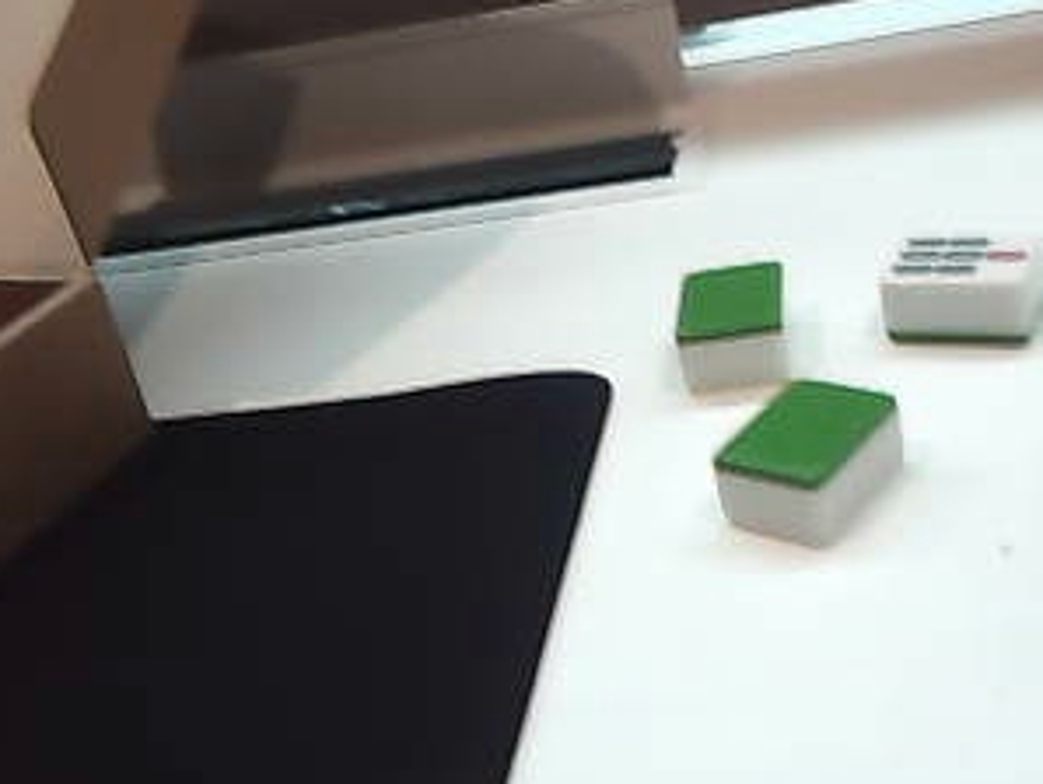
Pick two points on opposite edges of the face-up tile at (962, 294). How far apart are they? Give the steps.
True size ≈ 3.3 cm
Edges: (962, 236), (962, 341)
Size in the image = 341 − 236 = 105 px
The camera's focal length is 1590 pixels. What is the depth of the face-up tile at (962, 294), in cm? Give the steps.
Depth = focal length × true size / size in the image = 1590 × 3.3 / 105 = 50.0 cm
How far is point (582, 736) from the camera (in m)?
0.357
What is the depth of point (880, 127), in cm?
64.8
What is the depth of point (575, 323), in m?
0.546
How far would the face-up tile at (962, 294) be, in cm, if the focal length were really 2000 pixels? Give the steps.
Depth = focal length × true size / size in the image = 2000 × 3.3 / 105 = 62.9 cm
